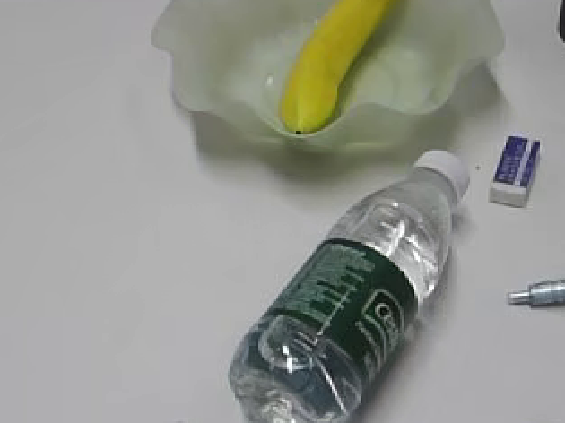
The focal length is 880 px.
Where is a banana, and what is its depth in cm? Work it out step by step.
Pixel: (341, 33)
Edge pixels: (332, 8), (373, 31)
Apparent size = sqrt((373 - 332)^2 + (31 - 8)^2) = 47 px
Physical size: about 3.1 cm
Depth = focal length * physical size / apparent size = 880 * 3.1 / 47 = 58.0 cm
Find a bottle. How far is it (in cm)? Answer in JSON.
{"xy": [305, 364], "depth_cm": 36.1}
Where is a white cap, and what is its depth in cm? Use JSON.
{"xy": [442, 162], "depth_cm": 44.7}
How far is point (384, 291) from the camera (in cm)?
38.6
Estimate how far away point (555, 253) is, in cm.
48.1
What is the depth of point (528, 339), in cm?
44.2
